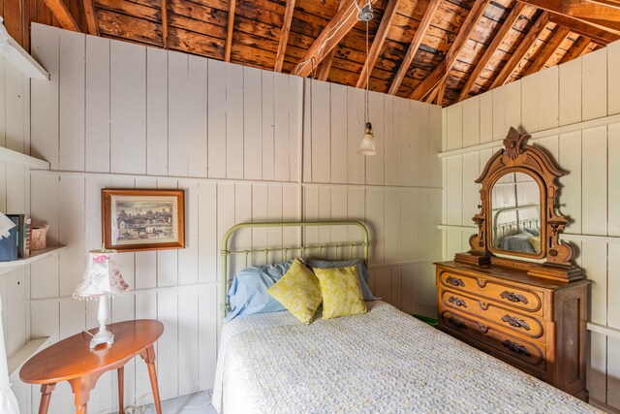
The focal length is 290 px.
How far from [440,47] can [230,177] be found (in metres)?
2.80

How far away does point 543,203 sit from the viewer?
252 centimetres

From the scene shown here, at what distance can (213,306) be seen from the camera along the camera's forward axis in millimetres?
2486

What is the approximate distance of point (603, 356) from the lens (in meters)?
2.27

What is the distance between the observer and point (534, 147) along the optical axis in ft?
8.51

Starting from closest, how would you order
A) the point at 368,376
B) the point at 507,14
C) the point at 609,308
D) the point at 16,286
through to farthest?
the point at 368,376, the point at 16,286, the point at 609,308, the point at 507,14

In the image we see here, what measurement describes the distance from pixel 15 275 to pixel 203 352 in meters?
1.39

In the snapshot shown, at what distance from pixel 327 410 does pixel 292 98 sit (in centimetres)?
249

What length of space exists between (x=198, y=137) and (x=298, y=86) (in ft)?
3.57

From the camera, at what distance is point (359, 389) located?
4.56 ft

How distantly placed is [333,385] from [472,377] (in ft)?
2.32

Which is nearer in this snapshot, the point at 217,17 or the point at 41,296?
the point at 41,296

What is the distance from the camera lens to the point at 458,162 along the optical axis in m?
3.48

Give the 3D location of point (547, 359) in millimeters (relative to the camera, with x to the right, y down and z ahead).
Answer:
(1711, 1094, 2094)

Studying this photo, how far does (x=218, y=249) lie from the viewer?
2.51 m

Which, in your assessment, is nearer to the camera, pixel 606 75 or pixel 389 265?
pixel 606 75

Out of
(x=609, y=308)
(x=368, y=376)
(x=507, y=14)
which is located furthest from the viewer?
(x=507, y=14)

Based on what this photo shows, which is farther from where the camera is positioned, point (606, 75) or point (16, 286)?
point (606, 75)

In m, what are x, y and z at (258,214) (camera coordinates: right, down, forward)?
(-0.48, 0.07, 2.67)

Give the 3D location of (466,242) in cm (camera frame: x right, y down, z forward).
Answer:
(181, 41, 337)

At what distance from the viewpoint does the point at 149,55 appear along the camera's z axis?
231 cm

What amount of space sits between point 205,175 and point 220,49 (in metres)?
1.36

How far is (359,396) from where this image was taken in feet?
4.39
